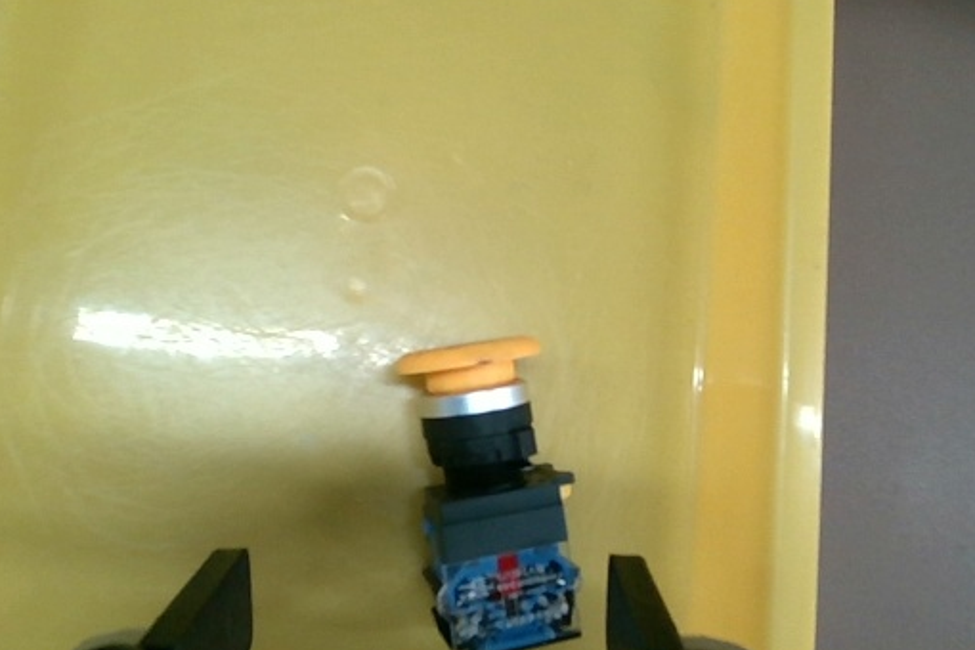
the yellow-capped button at (490,513) sideways distance from gripper:
Right: 13mm
the yellow tray at (211,142) side relative to gripper (left/right):
Left
tool-frame up/down offset to the yellow tray at (211,142):
Up: 103mm
TCP to the yellow-capped button at (490,513) along tool axis:
22mm
